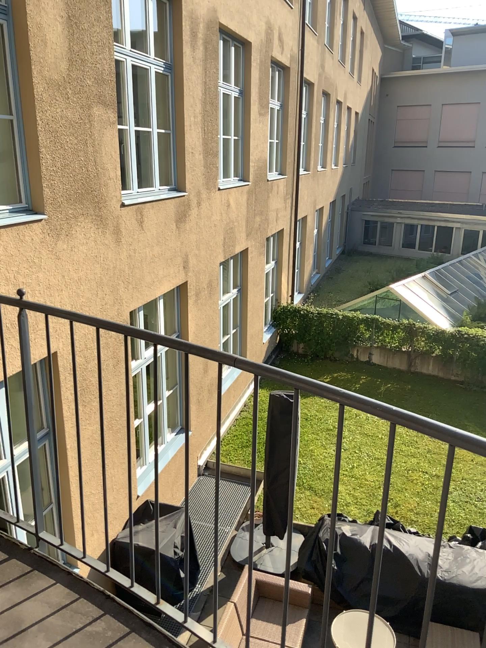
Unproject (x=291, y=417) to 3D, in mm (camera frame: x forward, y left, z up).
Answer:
(1350, -118, -240)

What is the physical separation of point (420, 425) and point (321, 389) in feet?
0.81

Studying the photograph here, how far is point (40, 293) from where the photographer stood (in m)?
4.93

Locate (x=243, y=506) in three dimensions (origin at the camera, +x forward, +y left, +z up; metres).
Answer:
(1.50, 0.00, -0.51)

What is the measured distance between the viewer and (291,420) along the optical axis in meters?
1.35

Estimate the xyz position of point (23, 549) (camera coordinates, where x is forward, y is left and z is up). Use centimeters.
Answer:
(214, 88, -90)

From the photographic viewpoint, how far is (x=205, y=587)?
1666mm

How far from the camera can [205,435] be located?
1534mm

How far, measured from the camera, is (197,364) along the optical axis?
1.51 metres

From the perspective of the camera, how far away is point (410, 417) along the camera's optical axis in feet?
3.48

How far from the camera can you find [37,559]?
209cm

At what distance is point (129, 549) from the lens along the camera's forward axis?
189 cm

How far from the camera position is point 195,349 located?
60.2 inches

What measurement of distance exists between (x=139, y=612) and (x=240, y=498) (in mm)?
705
